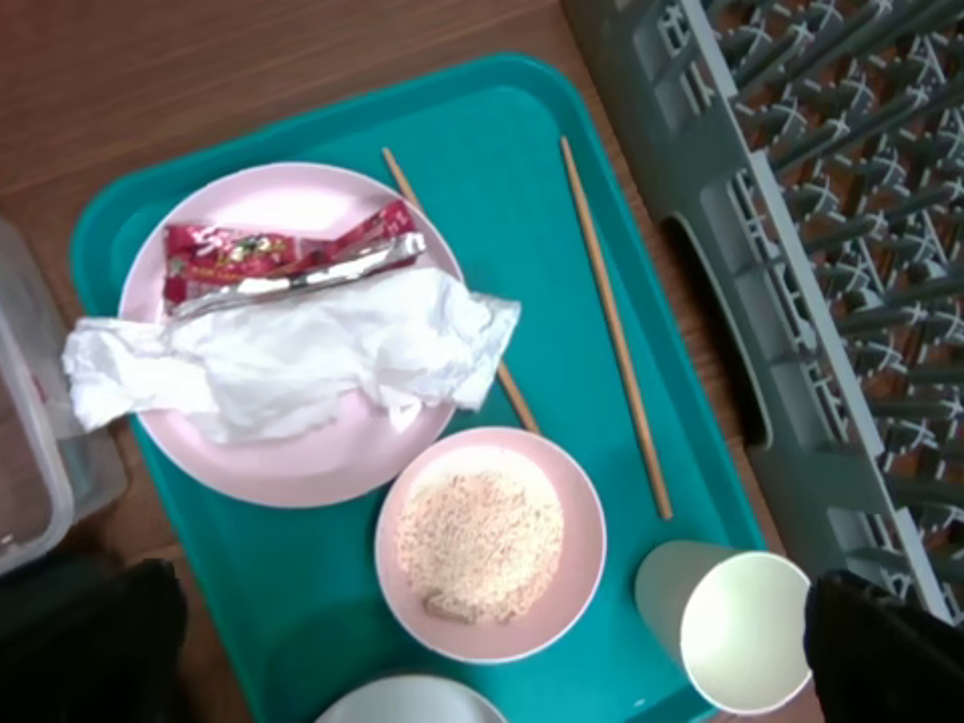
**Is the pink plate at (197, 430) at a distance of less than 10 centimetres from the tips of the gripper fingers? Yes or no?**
No.

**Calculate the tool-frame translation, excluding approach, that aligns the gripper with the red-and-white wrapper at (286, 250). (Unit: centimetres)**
Move 11.6 centimetres left and 2.9 centimetres down.

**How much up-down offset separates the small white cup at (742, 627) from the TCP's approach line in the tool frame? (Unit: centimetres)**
Just 18.3 centimetres down.

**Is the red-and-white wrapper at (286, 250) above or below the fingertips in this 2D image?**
In the 2D image, the red-and-white wrapper at (286, 250) is above the fingertips.

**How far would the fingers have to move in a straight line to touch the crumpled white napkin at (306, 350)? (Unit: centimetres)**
The gap is 25.9 centimetres.

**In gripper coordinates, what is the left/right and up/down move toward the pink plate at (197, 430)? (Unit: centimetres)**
Move 15.9 centimetres left and 11.1 centimetres down.

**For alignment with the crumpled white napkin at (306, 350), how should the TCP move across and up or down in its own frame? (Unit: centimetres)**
Shift 9.7 centimetres left and 6.8 centimetres down.

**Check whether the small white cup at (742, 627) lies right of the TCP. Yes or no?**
Yes.

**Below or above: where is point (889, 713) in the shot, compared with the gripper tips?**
In the shot, point (889, 713) is below the gripper tips.

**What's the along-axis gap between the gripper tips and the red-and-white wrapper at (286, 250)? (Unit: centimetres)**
27.7 centimetres ahead.

